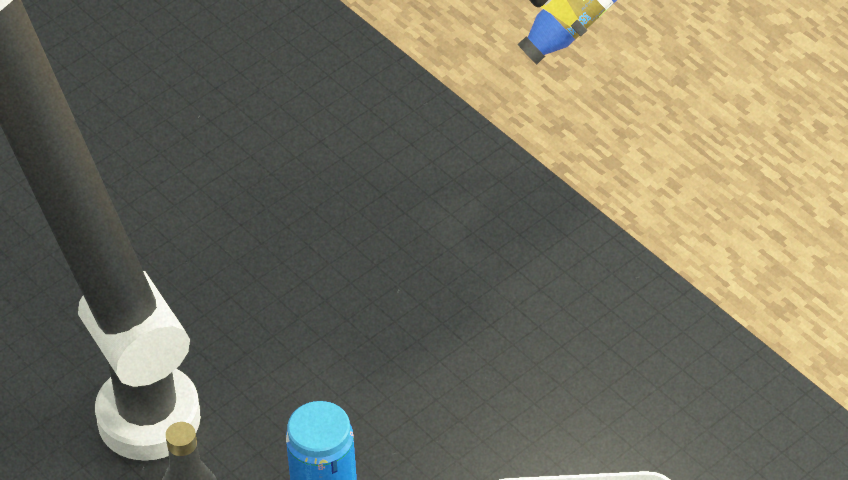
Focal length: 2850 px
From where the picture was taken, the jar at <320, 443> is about 2.92 m away.
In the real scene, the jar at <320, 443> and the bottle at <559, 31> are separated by 0.50 m, point to point.
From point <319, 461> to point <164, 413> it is 0.23 m.
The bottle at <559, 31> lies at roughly 3.00 m from the camera.
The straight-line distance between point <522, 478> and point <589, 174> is 1.51 m.
